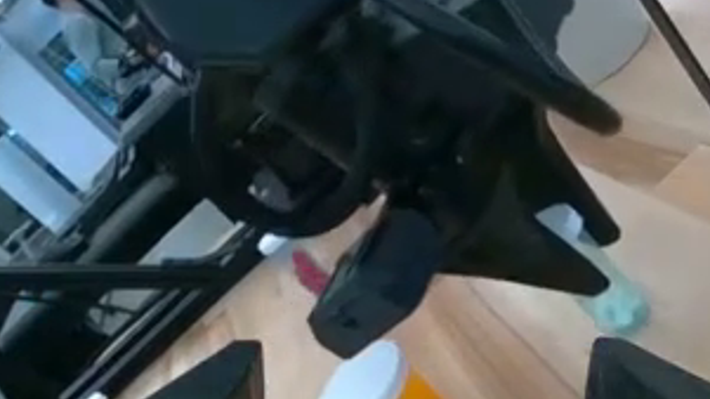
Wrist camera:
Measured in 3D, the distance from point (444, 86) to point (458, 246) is 5.3 cm.
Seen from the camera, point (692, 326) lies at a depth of 30.1 cm.
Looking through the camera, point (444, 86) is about 25.4 cm away.
